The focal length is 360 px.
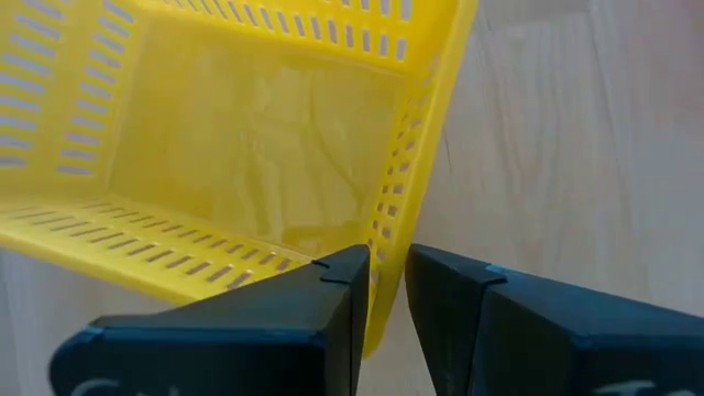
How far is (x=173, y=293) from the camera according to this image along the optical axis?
0.377ft

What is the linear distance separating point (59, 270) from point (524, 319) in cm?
21.0

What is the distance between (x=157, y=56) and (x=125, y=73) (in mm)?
17

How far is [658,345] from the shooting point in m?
0.037

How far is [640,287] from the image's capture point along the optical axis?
0.477 feet

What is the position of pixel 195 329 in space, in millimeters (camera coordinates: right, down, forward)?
(-16, 13, 36)

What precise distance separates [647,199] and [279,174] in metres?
0.158

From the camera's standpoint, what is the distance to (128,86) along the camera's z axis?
0.165 meters

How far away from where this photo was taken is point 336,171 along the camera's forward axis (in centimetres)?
15.8

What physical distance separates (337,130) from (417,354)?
10.3 centimetres

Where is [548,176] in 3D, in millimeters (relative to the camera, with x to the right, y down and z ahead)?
(83, -11, 153)

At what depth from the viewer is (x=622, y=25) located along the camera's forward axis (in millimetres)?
155

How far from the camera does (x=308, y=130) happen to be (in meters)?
0.161

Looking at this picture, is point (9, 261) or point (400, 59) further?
point (9, 261)

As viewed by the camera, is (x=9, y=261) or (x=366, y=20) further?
(x=9, y=261)

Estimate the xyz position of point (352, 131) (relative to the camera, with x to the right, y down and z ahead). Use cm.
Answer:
(-0.1, -3.1, 15.7)

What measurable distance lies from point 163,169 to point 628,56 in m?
0.217

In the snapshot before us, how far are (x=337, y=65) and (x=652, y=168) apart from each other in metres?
0.142

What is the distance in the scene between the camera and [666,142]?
0.489 feet

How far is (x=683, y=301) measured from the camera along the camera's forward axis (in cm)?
14.3
